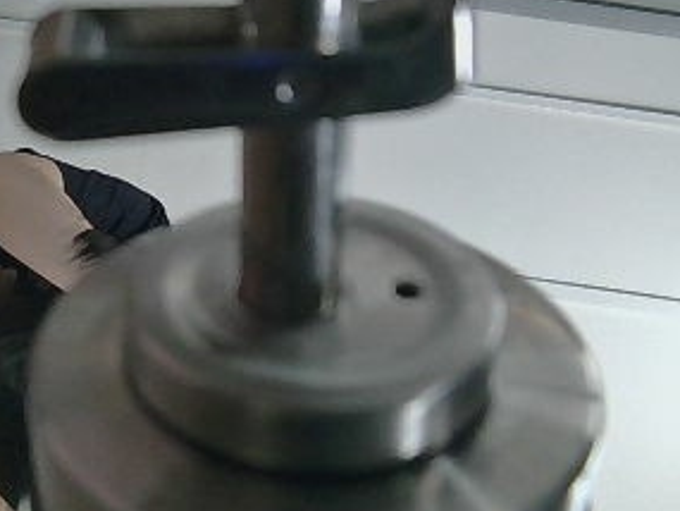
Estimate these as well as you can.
how far away is the point at x=335, y=27 from the camera in this shot
In cm, please. Just the number.
=> 17.2
How far back from the lens is the point at x=108, y=41, in cm? Just the number.
=> 17.8
Farther one, the point at x=449, y=292 or the point at x=8, y=509?
=> point at x=8, y=509
Can you tell how far the point at x=8, y=223 is from the camera, in cm? Just the number.
=> 123.1
depth of the point at x=456, y=471
In cm, please. Just the number.
=> 16.9
The point at x=108, y=41 and the point at x=8, y=509: distance, in cm? Just the number.
=> 132.8
